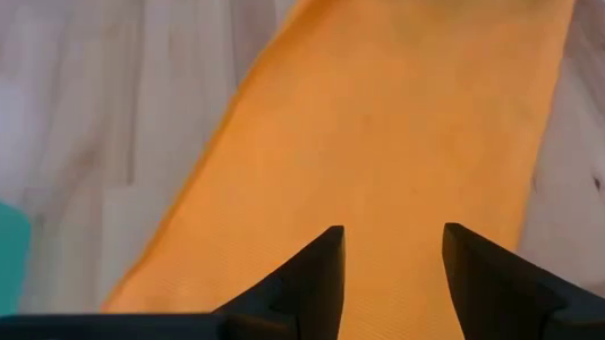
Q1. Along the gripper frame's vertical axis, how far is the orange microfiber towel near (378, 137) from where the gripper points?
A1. Up 0.001m.

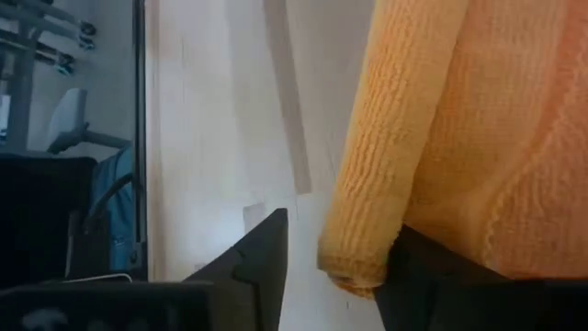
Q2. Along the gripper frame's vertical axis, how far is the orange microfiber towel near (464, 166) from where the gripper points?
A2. Up 0.024m.

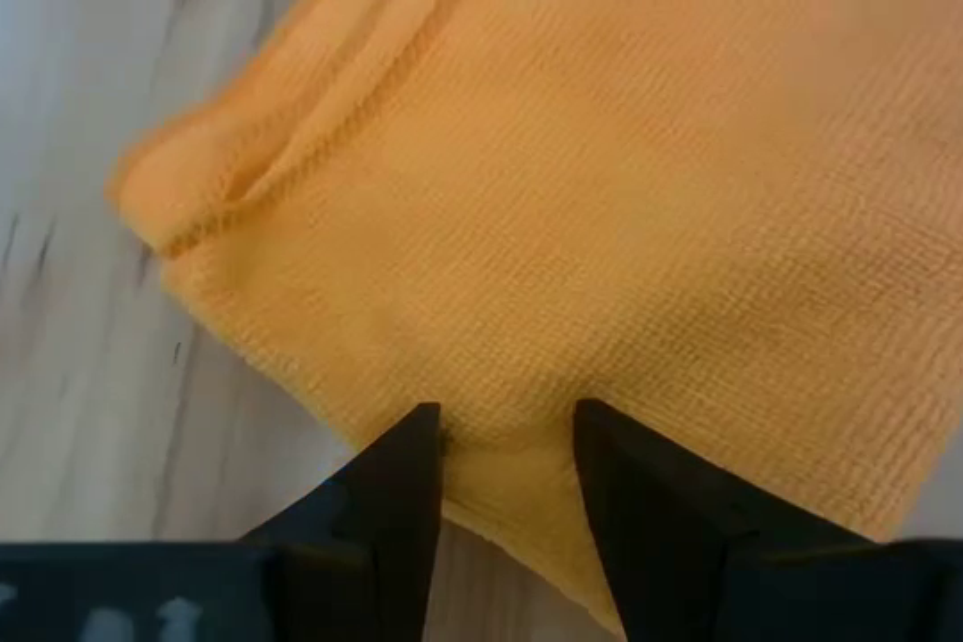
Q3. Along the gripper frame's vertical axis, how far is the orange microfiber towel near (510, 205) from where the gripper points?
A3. Up 0.038m.

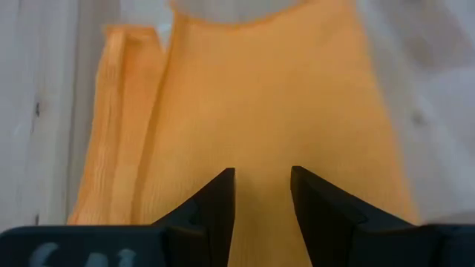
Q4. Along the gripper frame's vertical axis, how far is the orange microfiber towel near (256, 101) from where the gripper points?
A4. Up 0.027m.

